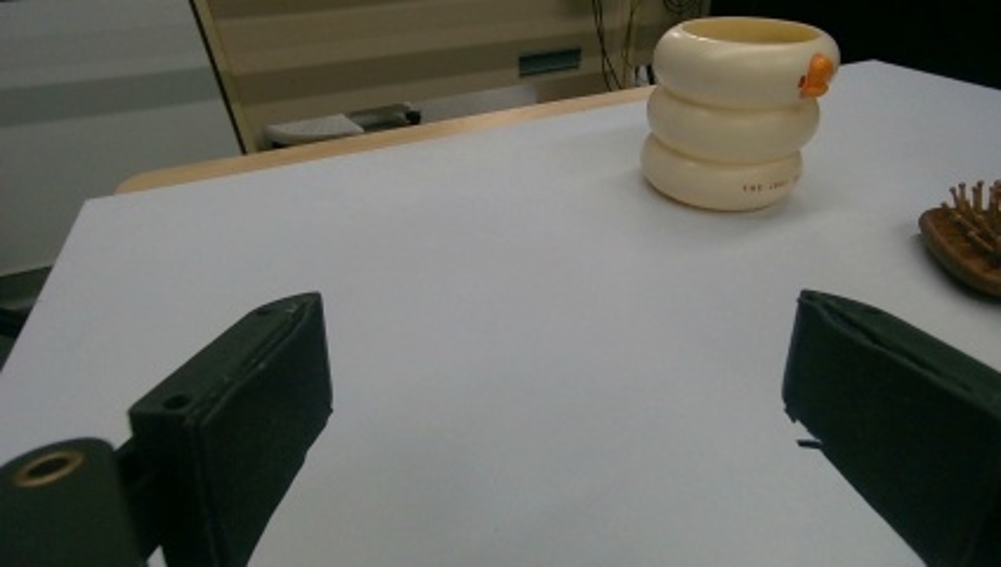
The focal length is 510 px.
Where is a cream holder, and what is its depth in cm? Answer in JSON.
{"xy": [735, 109], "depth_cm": 28.8}
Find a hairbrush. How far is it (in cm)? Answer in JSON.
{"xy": [969, 237], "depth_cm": 26.0}
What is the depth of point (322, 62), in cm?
131.9
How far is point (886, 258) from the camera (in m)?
0.283
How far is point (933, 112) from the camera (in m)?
0.462
